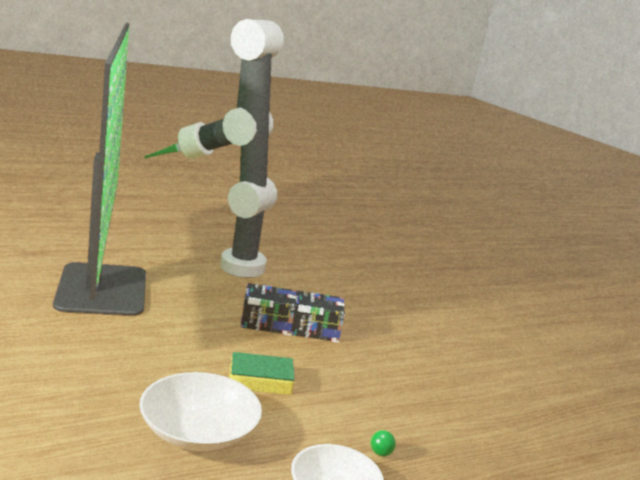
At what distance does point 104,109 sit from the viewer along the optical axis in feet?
3.372

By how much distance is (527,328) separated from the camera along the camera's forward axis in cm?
162.9

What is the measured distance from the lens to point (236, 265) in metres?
1.611

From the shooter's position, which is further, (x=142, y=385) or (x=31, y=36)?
(x=31, y=36)

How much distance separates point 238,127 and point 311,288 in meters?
0.400

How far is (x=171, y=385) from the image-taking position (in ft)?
3.651

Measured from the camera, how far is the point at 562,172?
3.377 meters

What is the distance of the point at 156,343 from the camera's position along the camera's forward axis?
1.291m

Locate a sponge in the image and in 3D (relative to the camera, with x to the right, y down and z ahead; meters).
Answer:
(263, 372), at (-0.095, 0.224, 1.198)

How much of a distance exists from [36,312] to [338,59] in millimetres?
3909

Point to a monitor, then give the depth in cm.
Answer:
(114, 279), 148.2 cm

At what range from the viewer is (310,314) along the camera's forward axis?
1.389 m

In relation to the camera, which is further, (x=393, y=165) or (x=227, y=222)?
(x=393, y=165)

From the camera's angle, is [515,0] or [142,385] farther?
[515,0]

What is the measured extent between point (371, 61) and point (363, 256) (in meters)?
3.429

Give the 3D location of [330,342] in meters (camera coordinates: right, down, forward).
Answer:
(0.021, 0.203, 1.406)

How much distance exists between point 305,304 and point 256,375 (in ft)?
0.794

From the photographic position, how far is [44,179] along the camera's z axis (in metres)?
2.026

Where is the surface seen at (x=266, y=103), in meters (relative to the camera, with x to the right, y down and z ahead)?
(-0.115, -0.294, 1.527)
